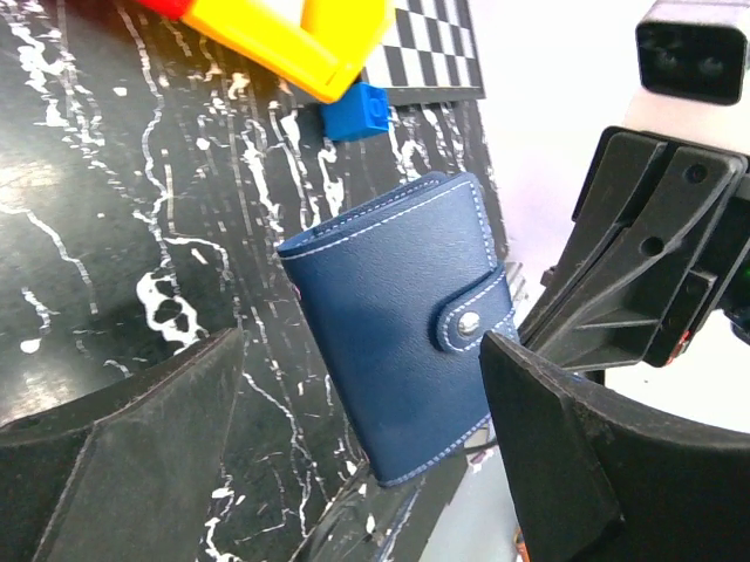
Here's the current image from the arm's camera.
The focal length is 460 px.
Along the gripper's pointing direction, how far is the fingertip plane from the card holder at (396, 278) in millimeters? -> 21
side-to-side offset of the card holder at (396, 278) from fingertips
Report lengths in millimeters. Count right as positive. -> +12
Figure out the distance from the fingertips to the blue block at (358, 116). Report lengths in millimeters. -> 230
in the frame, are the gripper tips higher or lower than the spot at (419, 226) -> lower
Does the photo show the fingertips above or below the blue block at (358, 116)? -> below
